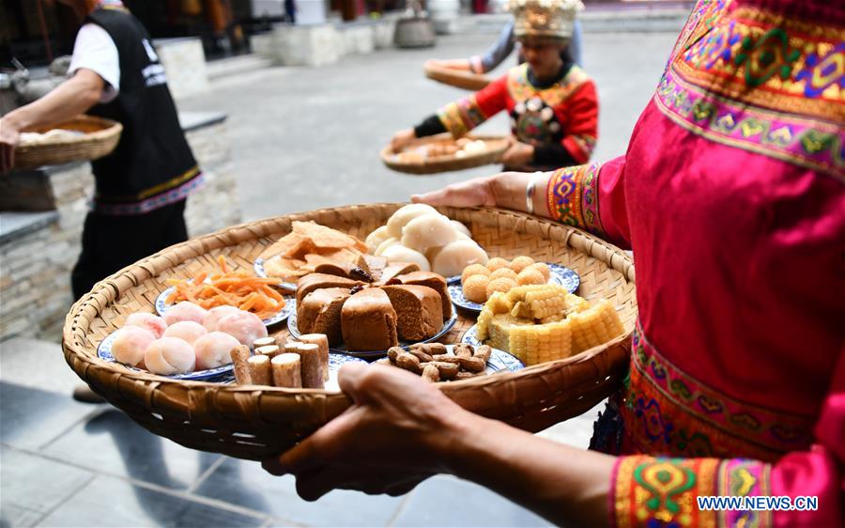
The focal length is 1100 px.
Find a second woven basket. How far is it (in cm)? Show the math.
Position in the image: (311, 411)
Endpoints: (67, 359), (635, 312)
Size in the image = √((635 - 67)² + (359 - 312)²) = 570 px
Real size ≈ 54.2 cm
Depth = focal length · real size / size in the image = 1100 · 54.2 / 570 = 104.6 cm
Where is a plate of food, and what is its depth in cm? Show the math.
Position in the image: (183, 341)
Endpoints: (97, 350), (266, 332)
Size in the image = √((266 - 97)² + (350 - 332)²) = 170 px
Real size ≈ 18.3 cm
Depth = focal length · real size / size in the image = 1100 · 18.3 / 170 = 118.4 cm
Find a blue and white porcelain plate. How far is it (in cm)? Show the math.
Position in the image: (374, 353)
Endpoints: (295, 338), (451, 329)
Size in the image = √((451 - 295)² + (338 - 329)²) = 156 px
Real size ≈ 17.9 cm
Depth = focal length · real size / size in the image = 1100 · 17.9 / 156 = 126.2 cm
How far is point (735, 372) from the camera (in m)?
0.875
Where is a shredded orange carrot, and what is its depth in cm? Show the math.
Position in the image: (229, 291)
Endpoints: (166, 283), (284, 297)
Size in the image = √((284 - 166)² + (297 - 283)²) = 119 px
Real size ≈ 14.4 cm
Depth = focal length · real size / size in the image = 1100 · 14.4 / 119 = 133.1 cm
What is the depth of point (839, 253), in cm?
80.0
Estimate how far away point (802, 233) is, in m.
0.811
